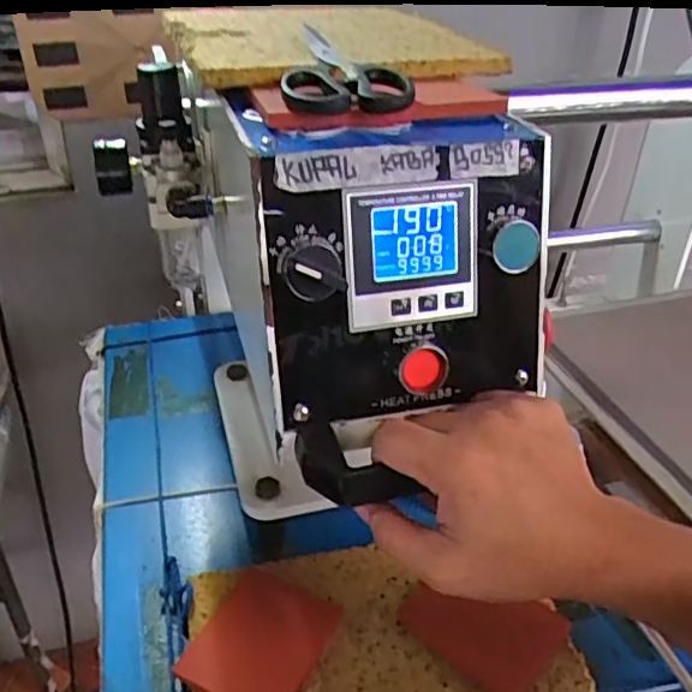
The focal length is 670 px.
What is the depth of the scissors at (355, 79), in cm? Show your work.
Opposite edges: (303, 35), (415, 94)
Physical size parallel to the image plane ≈ 7.4 cm
Size in the image = √((415 - 303)² + (94 - 35)²) = 127 px
Distance from the camera = focal length · physical size / size in the image = 670 · 7.4 / 127 = 39.0 cm
